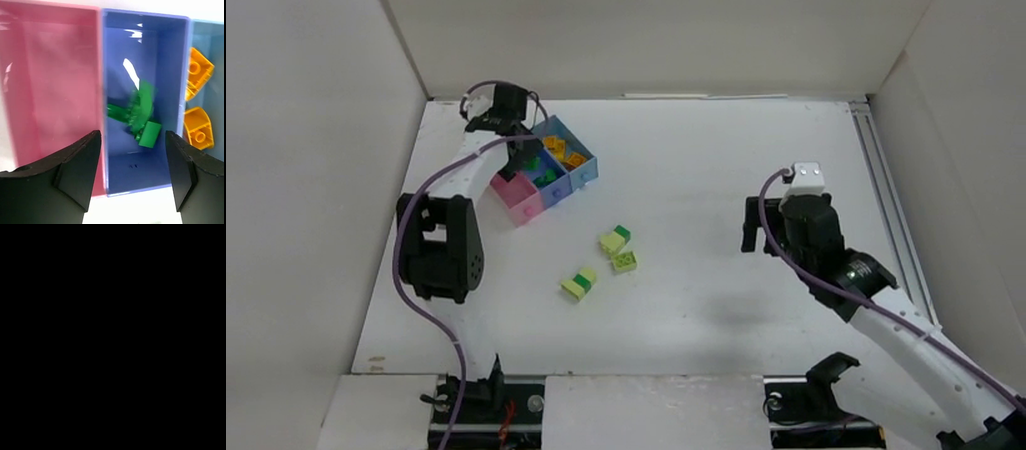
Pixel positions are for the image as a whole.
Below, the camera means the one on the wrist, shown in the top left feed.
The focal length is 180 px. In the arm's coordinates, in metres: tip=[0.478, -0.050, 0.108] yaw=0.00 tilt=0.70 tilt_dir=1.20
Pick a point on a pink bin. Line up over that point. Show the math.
Pink bin: pixel (49, 89)
Going straight down, the gripper lands at: (115, 113)
Offset right in the image ≈ -0.071 m
Offset up in the image ≈ 0.030 m
Image right, in the arm's axes = (cos(yaw), sin(yaw)) = (cos(0.00), sin(0.00)) = (1.000, 0.000)
Image up, in the arm's axes = (-sin(yaw), cos(yaw)) = (0.000, 1.000)
Move = offset right × image right + offset up × image up = -0.071 × (1.000, 0.000) + 0.030 × (0.000, 1.000) = (-0.071, 0.030) m
New position = tip + move = (0.478, -0.050) + (-0.071, 0.030) = (0.407, -0.020) m
Distance to move = √((-0.071)² + 0.030²) = 0.077 m
Already lined up (within 0.02 m)? 0.077 ≥ 0.02, so no
